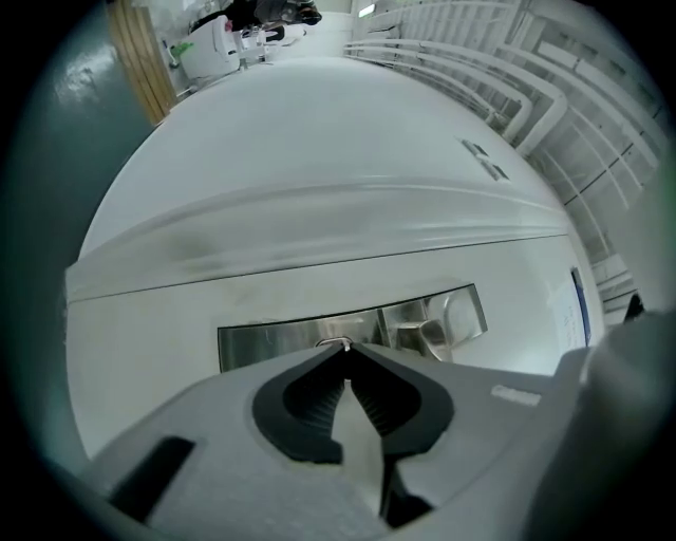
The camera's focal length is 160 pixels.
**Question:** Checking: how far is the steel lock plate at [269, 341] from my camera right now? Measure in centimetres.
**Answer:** 13.1 centimeters.

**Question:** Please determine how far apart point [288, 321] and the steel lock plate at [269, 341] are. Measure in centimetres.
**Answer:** Looks like 2.6 centimeters.

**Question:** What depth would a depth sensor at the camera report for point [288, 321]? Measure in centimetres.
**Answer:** About 14.1 centimeters.

